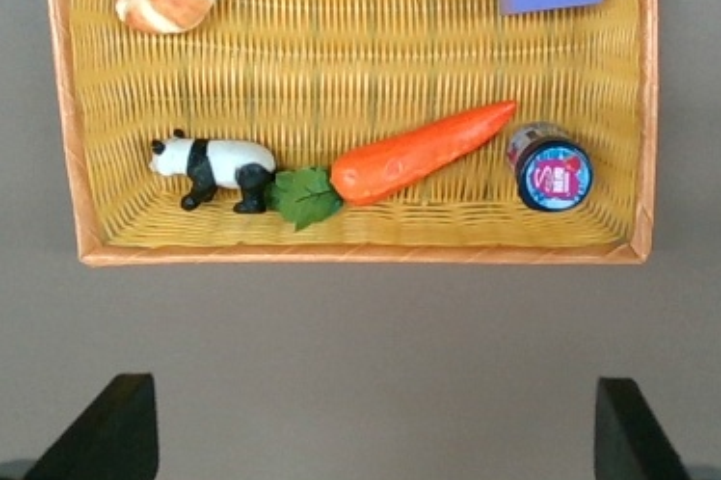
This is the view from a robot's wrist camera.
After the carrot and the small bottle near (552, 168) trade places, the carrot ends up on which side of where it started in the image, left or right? right
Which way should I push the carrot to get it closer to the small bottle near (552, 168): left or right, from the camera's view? right
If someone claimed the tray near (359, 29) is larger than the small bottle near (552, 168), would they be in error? no
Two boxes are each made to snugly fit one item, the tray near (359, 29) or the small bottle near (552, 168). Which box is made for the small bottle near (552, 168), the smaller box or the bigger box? the smaller box
